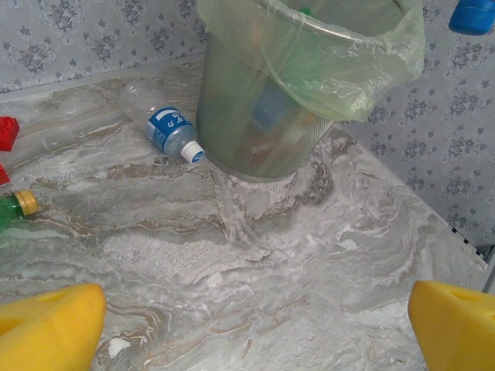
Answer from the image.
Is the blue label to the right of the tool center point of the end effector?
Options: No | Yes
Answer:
No
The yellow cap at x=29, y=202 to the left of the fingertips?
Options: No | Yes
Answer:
Yes
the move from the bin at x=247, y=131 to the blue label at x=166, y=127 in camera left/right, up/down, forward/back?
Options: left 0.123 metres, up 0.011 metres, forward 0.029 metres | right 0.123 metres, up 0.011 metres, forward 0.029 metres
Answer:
left 0.123 metres, up 0.011 metres, forward 0.029 metres
